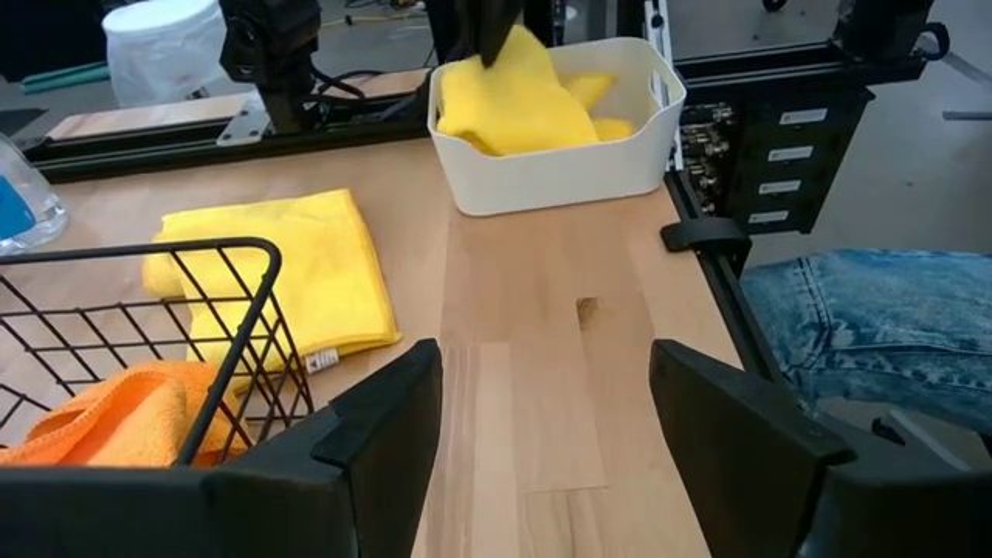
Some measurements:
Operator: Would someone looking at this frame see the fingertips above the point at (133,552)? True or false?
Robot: True.
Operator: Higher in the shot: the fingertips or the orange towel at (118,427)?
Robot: In the shot, the fingertips appear higher than the orange towel at (118,427).
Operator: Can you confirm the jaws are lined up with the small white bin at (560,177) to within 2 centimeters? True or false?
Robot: false
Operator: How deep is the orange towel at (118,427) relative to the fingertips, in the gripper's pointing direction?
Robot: Around 9.6 centimeters to go.
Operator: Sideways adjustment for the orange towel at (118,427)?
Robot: Around 18.6 centimeters left.
